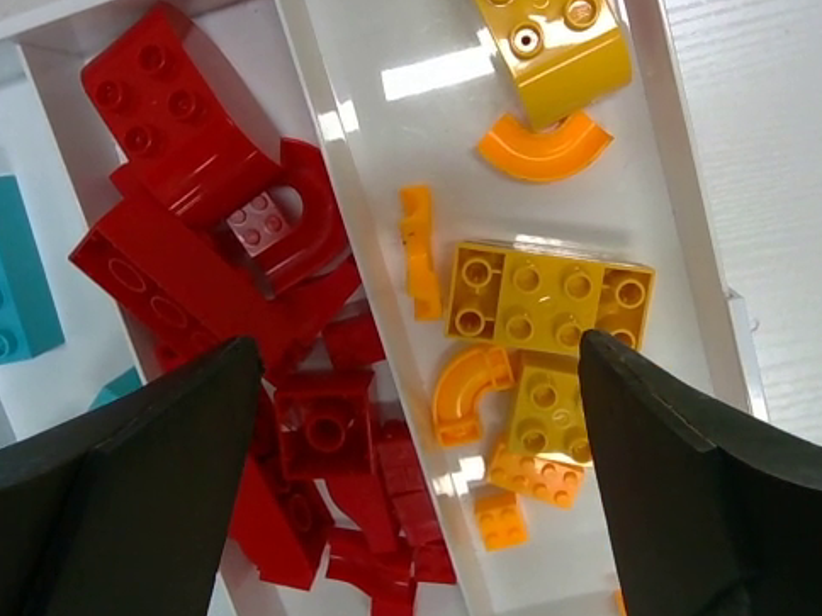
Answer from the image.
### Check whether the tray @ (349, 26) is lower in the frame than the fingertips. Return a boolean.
False.

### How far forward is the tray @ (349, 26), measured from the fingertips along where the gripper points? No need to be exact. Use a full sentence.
The remaining forward travel before the fingers are even with the tray is 5 in.

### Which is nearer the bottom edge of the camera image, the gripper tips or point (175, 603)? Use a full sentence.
Point (175, 603) is nearer the bottom of the camera image than the gripper tips.

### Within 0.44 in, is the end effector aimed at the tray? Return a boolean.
False

